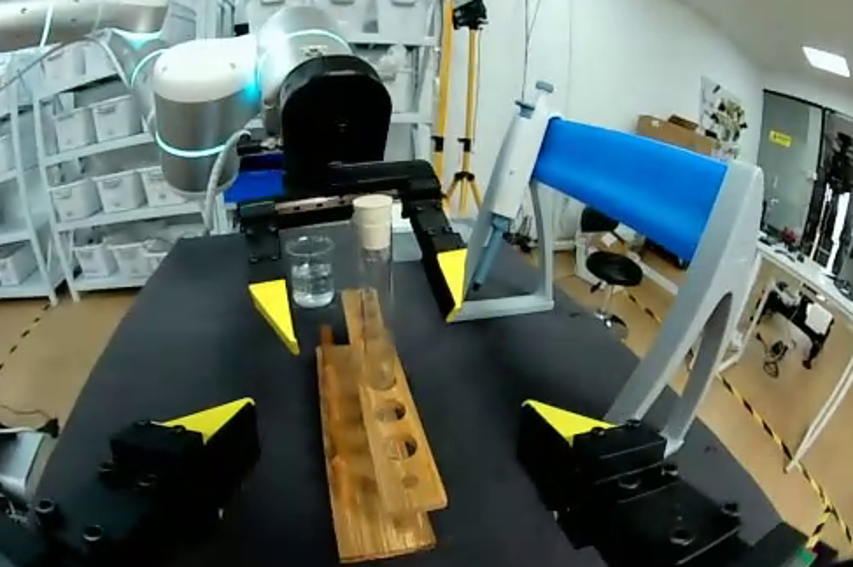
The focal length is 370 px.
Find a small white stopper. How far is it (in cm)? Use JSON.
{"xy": [373, 207], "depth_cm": 19.2}
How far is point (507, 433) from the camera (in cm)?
31.1
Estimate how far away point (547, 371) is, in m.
0.386
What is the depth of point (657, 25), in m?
2.173
